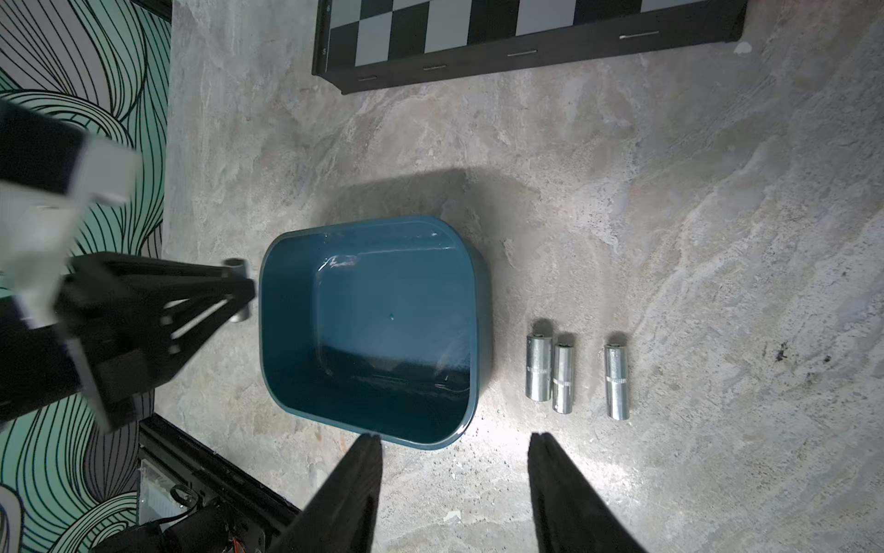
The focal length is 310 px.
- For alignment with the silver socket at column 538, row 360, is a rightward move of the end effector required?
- yes
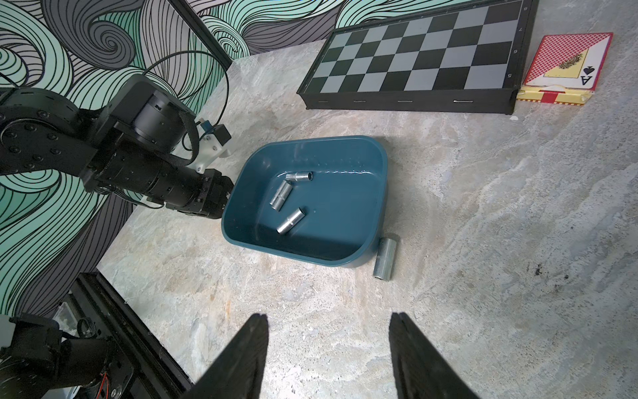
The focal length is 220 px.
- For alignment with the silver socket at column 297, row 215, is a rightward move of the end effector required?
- no
